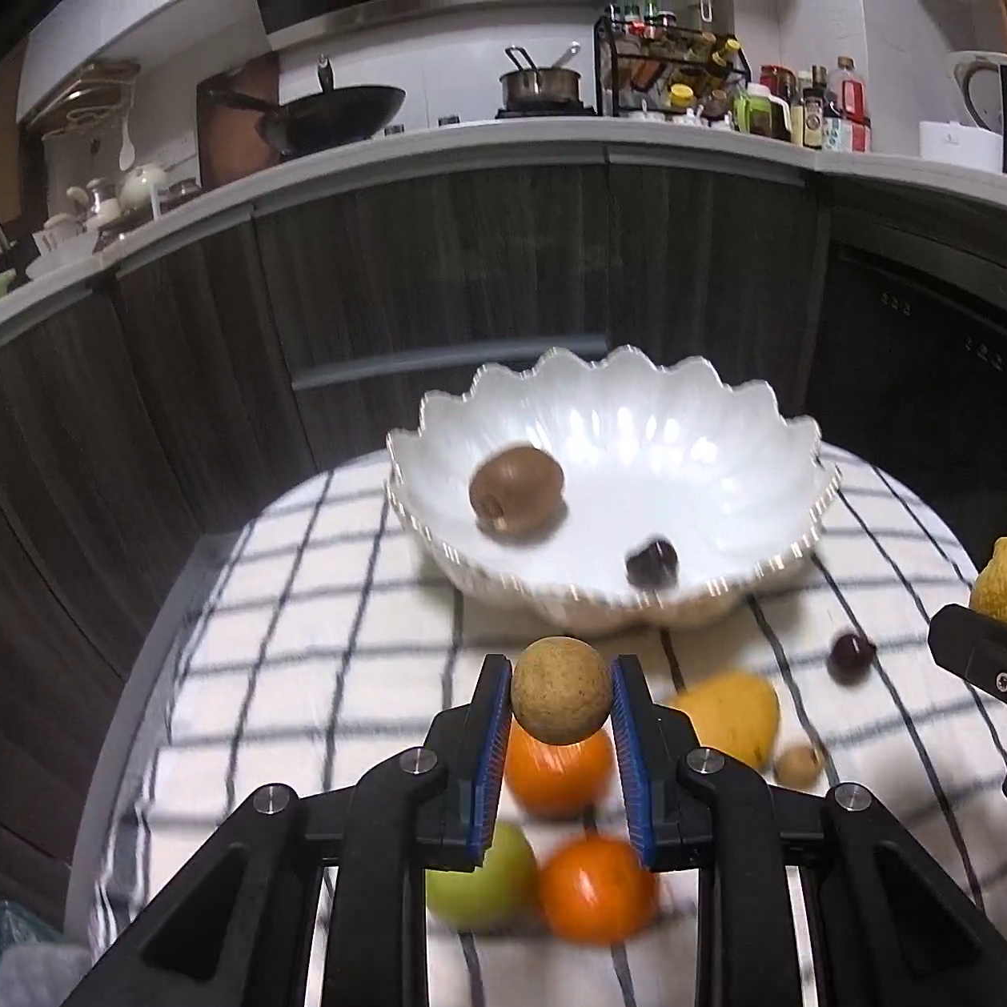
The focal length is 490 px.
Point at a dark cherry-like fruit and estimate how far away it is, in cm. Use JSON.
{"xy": [652, 563], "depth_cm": 27.1}
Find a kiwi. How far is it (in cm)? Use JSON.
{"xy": [516, 491], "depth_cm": 29.7}
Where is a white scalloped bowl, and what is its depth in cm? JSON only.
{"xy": [727, 449], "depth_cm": 36.4}
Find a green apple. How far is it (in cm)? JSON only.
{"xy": [479, 881], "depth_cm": 13.7}
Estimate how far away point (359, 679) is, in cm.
24.8
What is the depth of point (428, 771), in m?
0.07
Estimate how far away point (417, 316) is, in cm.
75.2
